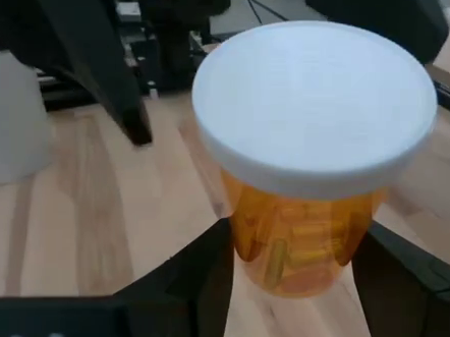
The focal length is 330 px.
The depth of the white cap at (316, 97) is 6.1 cm.
The white cap at (316, 97) has a width of 4.4 cm.
